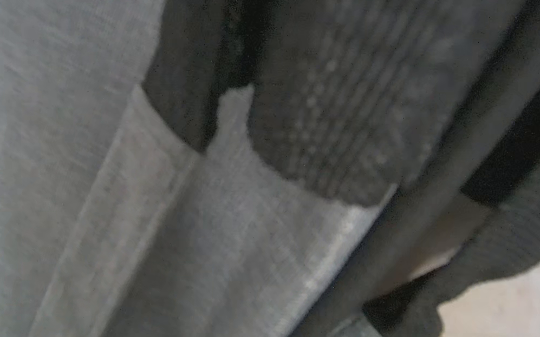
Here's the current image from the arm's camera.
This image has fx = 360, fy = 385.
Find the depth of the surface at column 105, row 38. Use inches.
2.8
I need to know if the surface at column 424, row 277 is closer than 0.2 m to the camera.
Yes.
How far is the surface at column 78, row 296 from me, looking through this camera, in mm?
81
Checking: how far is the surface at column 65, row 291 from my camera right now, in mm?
82
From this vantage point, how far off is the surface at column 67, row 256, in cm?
8.0
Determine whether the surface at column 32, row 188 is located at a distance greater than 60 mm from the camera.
Yes.
